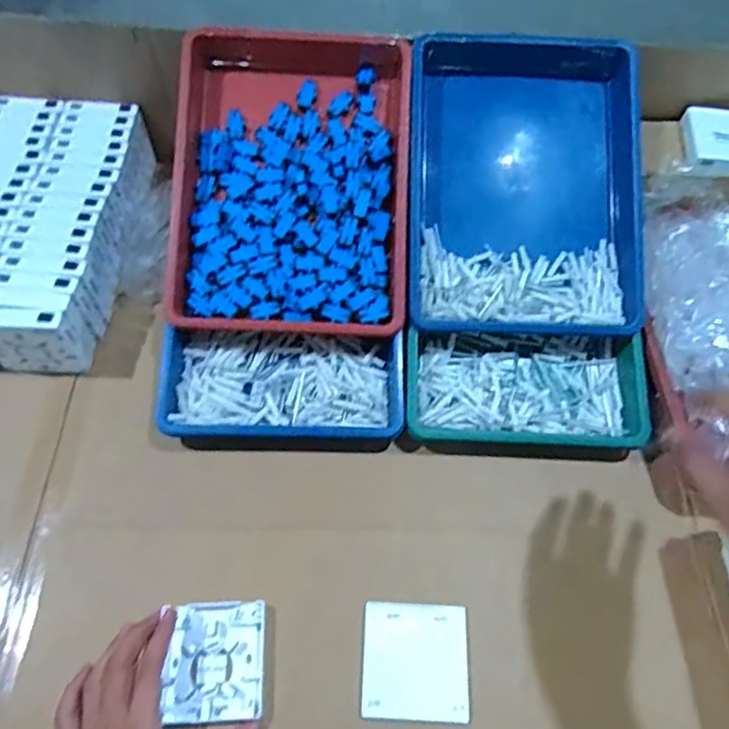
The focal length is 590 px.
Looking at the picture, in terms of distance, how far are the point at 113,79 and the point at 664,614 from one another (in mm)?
803

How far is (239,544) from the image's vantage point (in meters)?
0.575

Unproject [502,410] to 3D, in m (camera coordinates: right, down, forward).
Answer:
(0.138, 0.046, 0.586)

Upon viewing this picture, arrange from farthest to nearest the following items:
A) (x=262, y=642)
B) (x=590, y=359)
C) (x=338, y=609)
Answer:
(x=590, y=359)
(x=338, y=609)
(x=262, y=642)

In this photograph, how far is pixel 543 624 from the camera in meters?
0.524

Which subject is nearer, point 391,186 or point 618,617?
point 618,617

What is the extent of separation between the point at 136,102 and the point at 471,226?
431 mm

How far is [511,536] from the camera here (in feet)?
1.829

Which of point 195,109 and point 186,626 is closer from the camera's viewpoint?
point 186,626

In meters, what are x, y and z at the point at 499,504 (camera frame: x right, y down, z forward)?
(0.130, 0.135, 0.568)

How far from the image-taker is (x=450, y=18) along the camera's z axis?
239.9cm

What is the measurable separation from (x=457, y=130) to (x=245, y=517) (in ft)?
1.517

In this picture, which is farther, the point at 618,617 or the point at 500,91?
the point at 500,91

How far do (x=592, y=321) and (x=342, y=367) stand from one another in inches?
10.23

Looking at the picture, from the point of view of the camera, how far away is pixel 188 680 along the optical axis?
48.0cm

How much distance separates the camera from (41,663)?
1.628ft

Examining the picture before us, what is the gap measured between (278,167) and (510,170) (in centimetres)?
24.9

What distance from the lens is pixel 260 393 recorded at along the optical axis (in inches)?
23.52

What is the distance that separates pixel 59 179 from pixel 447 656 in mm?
620

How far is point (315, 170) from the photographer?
613mm

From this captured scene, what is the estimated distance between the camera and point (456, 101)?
0.637 meters

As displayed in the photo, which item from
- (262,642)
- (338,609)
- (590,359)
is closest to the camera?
(262,642)

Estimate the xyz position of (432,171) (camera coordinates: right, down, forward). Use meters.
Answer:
(0.072, -0.204, 0.622)
